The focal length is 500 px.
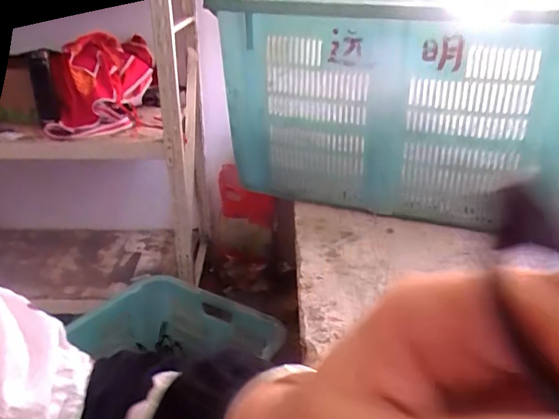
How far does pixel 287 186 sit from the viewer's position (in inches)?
41.42

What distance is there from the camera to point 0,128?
158.7 cm

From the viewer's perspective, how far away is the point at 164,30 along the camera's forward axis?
55.20 inches

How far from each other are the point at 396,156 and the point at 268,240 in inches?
51.23

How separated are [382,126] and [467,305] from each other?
825mm

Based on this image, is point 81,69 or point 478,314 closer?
point 478,314

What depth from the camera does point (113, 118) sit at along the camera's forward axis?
1676mm

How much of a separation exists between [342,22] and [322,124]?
7.19 inches

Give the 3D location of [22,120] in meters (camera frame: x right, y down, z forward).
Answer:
(-0.857, -0.296, 1.679)

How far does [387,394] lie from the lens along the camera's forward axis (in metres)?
0.14

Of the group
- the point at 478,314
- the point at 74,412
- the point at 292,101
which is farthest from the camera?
the point at 292,101

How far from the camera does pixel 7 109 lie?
5.441ft

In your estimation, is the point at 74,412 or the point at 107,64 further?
the point at 107,64

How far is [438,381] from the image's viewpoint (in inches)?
5.31

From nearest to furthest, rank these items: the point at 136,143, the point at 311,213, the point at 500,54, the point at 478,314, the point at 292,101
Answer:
the point at 478,314
the point at 500,54
the point at 292,101
the point at 311,213
the point at 136,143

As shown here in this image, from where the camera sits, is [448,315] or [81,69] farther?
[81,69]

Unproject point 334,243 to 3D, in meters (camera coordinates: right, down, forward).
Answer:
(0.100, 0.061, 0.909)

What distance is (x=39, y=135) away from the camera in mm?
1612

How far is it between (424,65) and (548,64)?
213mm

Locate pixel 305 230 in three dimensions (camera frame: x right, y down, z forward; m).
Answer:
(0.050, 0.040, 0.968)

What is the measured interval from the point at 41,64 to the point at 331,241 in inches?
49.55

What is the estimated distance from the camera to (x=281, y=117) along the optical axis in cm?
97.0

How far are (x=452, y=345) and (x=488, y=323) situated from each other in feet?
0.04
